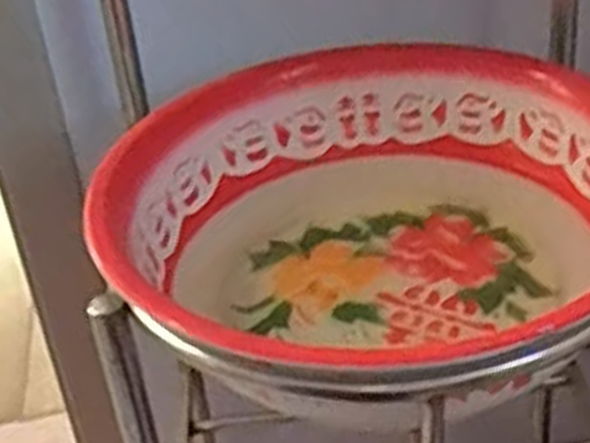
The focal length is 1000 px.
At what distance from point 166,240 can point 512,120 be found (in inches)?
11.60

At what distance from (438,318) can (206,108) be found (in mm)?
258

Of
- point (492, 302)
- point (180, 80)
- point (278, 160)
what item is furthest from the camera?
point (180, 80)

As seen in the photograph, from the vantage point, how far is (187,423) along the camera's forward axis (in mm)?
929

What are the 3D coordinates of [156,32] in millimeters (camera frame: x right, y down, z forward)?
(-119, -164, 880)

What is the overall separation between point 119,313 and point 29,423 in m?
0.832

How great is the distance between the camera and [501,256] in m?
0.738

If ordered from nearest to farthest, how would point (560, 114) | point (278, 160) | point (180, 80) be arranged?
point (560, 114) < point (278, 160) < point (180, 80)

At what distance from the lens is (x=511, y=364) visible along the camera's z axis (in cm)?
54.6

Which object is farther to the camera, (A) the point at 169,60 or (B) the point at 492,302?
(A) the point at 169,60

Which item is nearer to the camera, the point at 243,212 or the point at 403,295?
the point at 403,295

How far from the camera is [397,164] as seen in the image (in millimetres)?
867

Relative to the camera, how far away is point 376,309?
0.694 meters

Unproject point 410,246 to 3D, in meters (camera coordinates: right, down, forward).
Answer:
(0.089, 0.019, 0.762)

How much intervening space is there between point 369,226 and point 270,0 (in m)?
0.249

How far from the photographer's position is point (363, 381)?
53.2 cm

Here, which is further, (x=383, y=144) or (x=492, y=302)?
(x=383, y=144)

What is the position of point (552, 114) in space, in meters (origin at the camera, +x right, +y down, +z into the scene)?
(0.203, -0.084, 0.773)

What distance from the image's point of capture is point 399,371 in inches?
20.91

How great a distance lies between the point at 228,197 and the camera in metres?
0.819

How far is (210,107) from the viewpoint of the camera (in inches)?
31.70

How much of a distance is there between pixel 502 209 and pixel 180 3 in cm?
34.5

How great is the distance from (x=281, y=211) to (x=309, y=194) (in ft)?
0.099
